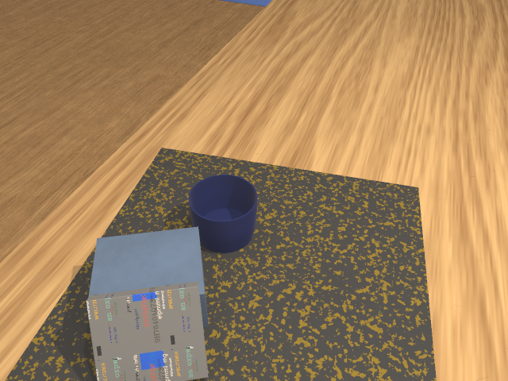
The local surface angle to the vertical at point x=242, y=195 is 3 deg.
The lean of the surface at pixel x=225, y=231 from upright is 1 deg.
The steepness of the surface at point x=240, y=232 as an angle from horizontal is 88 deg.
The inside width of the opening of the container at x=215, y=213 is 6.3 cm.
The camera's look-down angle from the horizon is 42 deg.
